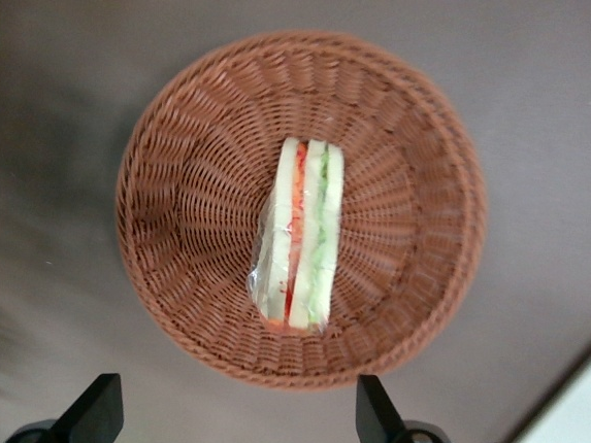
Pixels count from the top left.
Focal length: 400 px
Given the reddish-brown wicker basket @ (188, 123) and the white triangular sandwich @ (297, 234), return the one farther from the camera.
the reddish-brown wicker basket

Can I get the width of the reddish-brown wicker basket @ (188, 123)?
29 cm

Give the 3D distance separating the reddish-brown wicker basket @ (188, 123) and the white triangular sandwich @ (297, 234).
13 cm

